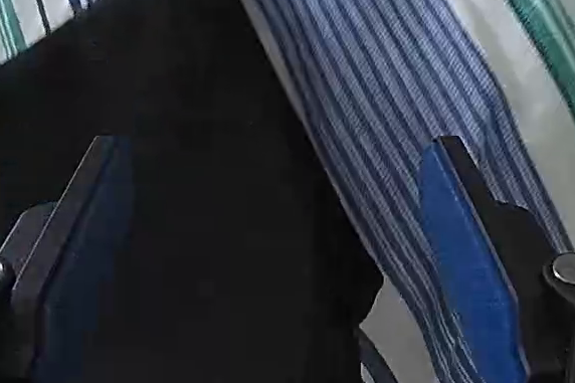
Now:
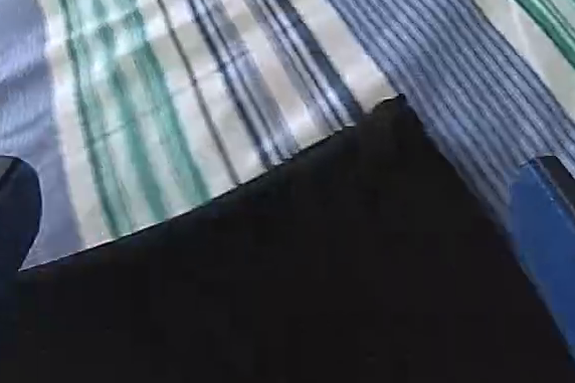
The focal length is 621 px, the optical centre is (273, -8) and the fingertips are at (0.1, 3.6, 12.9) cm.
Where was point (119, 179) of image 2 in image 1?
out of view
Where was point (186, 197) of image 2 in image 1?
[4, 46]
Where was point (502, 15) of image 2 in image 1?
out of view
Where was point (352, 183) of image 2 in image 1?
[157, 32]
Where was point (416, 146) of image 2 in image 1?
out of view
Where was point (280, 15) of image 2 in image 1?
out of view
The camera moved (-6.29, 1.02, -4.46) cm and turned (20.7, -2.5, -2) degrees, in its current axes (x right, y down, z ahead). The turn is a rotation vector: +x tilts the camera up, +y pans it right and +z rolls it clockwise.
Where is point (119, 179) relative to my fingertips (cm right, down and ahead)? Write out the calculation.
Match in image 1: out of view, so can't triangulate
Depth by eye ≈ 28.0 cm
Right of the camera ≈ -7.4 cm
Down from the camera ≈ 8.9 cm
Offset = (right, down, depth) − fingertips = (-7.4, 8.9, 28.0) − (0.1, 3.6, 12.9) = (-7.5, 5.3, 15.1) cm
Between the fingers? no
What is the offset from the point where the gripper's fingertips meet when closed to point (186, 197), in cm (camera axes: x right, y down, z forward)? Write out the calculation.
Match in image 1: (4, 46)
Lens distortion: too large to triangulate
Depth by eye ≈ 26.0 cm
Right of the camera ≈ -3.8 cm
Down from the camera ≈ 9.0 cm
Offset = (right, down, depth) − fingertips = (-3.8, 9.0, 26.0) − (0.1, 3.6, 12.9) = (-3.9, 5.4, 13.1) cm
Between the fingers? no
